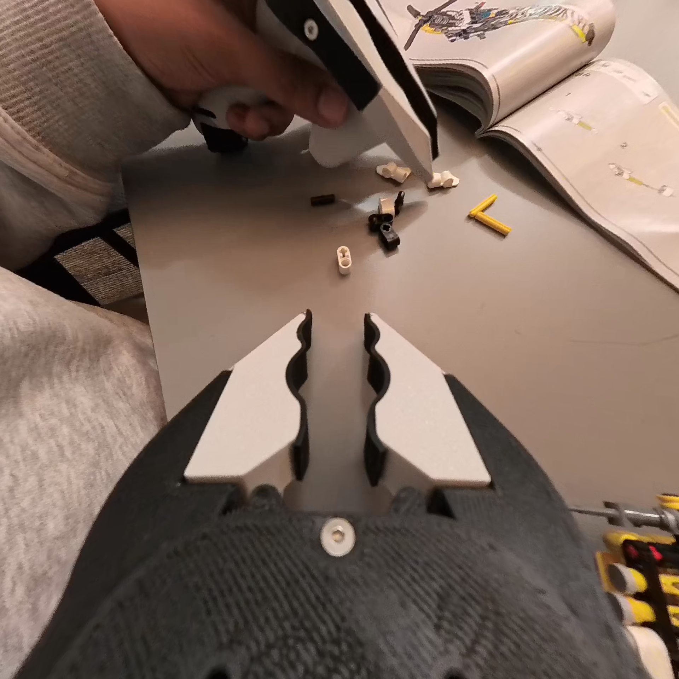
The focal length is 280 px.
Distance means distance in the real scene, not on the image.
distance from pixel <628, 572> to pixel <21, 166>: 32.1 centimetres
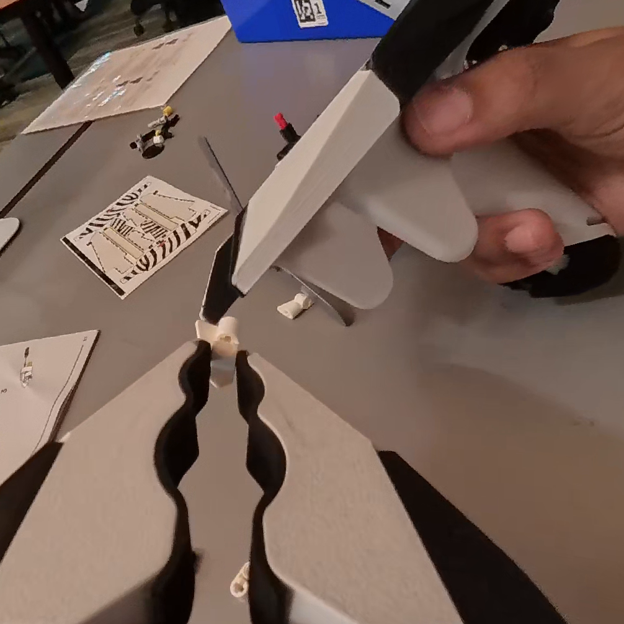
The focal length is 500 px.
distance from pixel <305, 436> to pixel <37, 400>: 27.2 centimetres
